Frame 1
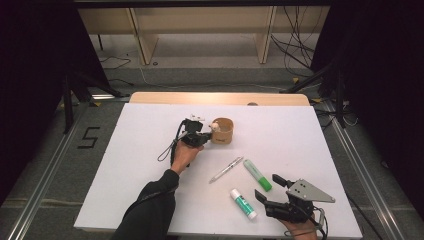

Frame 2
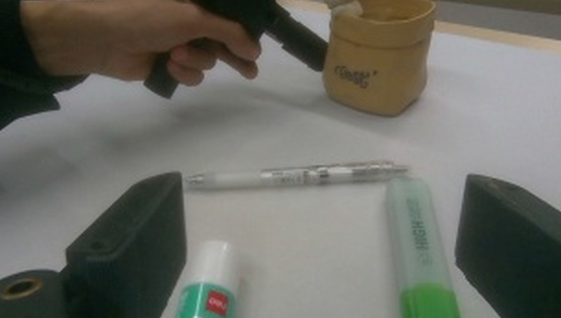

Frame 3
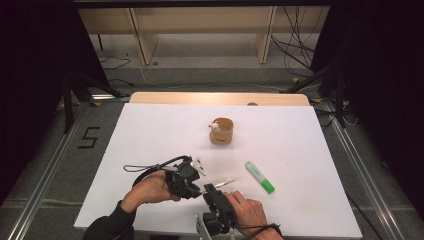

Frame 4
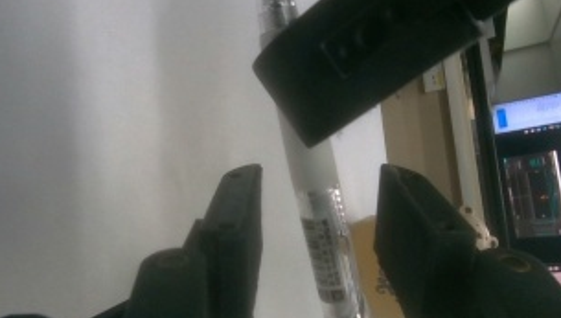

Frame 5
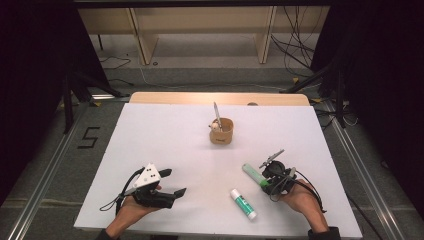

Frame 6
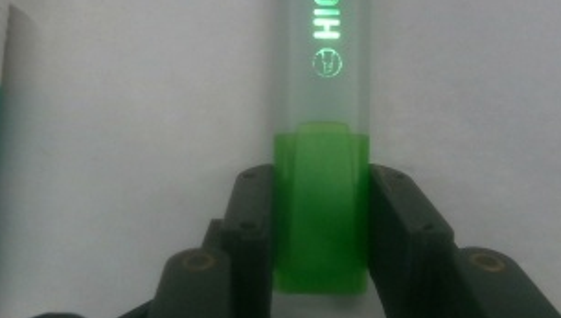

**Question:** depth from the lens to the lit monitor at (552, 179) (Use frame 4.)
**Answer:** 162.2 centimetres.

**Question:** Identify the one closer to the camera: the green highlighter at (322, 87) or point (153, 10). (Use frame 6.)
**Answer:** It looks like the green highlighter at (322, 87) is nearer.

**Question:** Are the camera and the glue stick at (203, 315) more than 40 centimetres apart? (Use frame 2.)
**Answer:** no

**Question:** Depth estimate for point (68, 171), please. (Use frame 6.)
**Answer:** It's 11.1 centimetres away.

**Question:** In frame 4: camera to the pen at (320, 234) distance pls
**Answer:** 10.2 centimetres or so.

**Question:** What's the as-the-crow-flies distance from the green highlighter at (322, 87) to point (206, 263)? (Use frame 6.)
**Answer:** Looks like 4.4 centimetres.

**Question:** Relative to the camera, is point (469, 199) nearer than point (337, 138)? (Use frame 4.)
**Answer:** no

